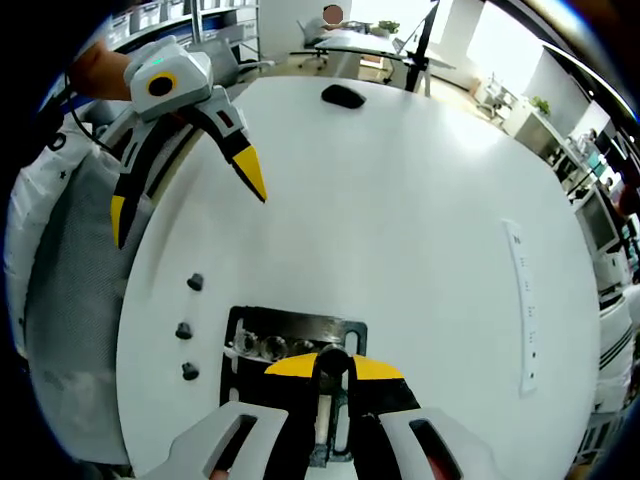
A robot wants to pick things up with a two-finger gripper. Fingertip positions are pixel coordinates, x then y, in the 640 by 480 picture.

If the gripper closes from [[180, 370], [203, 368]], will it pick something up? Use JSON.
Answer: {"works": true}

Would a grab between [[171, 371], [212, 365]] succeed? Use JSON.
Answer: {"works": true}

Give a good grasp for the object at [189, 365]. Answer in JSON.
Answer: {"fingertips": [[179, 372], [205, 369]]}

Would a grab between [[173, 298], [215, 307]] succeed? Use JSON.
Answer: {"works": false, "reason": "misses"}

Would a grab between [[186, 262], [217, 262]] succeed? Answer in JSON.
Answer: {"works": false, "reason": "misses"}

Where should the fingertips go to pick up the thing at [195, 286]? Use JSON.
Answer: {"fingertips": [[177, 280], [219, 287]]}

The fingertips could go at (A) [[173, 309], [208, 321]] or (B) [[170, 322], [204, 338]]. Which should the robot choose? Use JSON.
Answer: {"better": "B", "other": "misses"}

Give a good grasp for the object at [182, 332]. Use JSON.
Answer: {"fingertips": [[166, 331], [207, 331]]}

